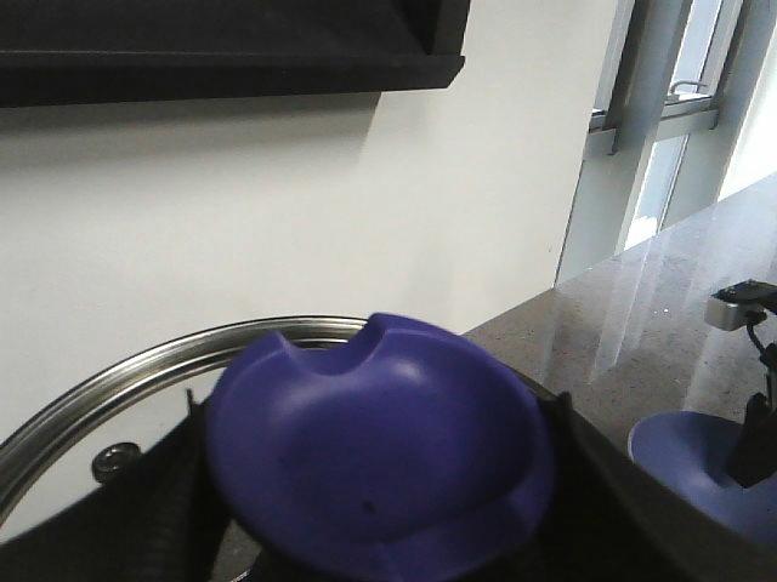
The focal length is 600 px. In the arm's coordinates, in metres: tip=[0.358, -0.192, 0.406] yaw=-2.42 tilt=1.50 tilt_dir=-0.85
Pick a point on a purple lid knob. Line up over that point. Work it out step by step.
Purple lid knob: at (375, 450)
Where the gripper would land: (387, 436)
Gap right in the image ≈ -0.002 m
Gap up in the image ≈ -0.013 m
Image right, in the arm's axes = (cos(yaw), sin(yaw)) = (cos(-2.42), sin(-2.42)) = (-0.751, -0.661)
Image up, in the arm's axes = (-sin(yaw), cos(yaw)) = (0.661, -0.751)
Move = gap right * image right + gap up * image up = -0.002 * (-0.751, -0.661) + (-0.013) * (0.661, -0.751) = (-0.007, 0.011) m
New position = tip + move = (0.358, -0.192) + (-0.007, 0.011) = (0.351, -0.181) m
Length of the move = sqrt((-0.007)^2 + 0.011^2) = 0.013 m
Lined up to begin with (within 0.02 m)? 0.013 < 0.02, so yes
